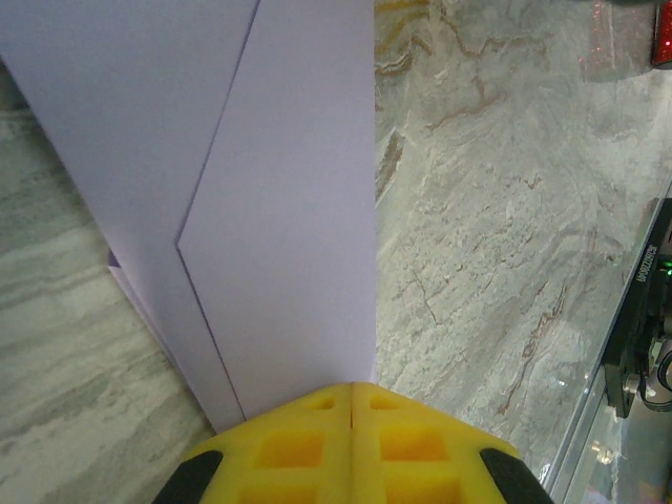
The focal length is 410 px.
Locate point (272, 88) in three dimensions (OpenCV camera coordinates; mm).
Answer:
(-12, -29, 74)

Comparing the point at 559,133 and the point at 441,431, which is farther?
the point at 559,133

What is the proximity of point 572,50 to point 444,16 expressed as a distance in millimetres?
100

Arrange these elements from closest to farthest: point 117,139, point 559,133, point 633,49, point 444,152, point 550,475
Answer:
point 117,139 < point 444,152 < point 559,133 < point 550,475 < point 633,49

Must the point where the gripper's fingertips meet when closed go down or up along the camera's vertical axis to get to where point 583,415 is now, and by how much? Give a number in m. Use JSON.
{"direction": "down", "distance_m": 0.064}

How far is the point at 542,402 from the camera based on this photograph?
7.63 inches

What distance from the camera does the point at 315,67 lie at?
0.080 meters

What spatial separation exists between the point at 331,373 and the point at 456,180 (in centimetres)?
6.7

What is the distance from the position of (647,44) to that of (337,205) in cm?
28.8

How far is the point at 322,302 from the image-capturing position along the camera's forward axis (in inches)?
3.39

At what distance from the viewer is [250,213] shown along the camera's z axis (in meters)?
0.073

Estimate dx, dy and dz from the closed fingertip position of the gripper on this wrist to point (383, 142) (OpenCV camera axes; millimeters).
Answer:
(9, -61, 4)

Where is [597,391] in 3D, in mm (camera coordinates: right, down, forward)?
(168, 91, 267)

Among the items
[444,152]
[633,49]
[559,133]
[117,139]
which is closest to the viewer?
[117,139]

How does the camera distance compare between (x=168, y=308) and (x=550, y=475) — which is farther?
(x=550, y=475)

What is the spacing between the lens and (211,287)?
6.9 centimetres

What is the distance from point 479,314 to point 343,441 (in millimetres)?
88

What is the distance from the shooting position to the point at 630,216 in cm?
27.9

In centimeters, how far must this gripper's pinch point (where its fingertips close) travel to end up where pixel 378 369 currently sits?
1.6

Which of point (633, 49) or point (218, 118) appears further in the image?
point (633, 49)

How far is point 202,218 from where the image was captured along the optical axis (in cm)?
6.7

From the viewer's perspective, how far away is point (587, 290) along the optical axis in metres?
0.226

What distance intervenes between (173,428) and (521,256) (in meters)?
0.136

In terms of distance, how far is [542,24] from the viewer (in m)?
0.151

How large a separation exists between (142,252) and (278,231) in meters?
0.024

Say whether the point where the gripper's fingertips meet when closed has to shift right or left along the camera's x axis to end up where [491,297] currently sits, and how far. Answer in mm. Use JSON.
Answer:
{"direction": "right", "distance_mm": 52}

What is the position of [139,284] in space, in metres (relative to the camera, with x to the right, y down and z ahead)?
(-0.030, 0.005, 0.062)
